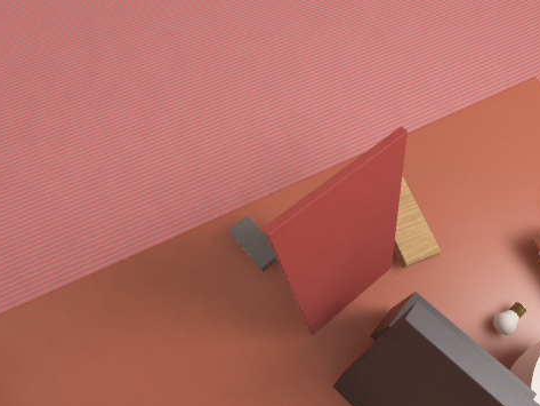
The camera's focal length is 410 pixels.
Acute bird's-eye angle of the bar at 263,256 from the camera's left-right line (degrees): 50°
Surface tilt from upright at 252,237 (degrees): 90°
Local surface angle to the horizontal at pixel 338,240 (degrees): 78°
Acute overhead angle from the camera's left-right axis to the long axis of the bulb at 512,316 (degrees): 37°
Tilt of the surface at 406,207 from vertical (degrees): 90°
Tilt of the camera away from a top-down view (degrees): 22°
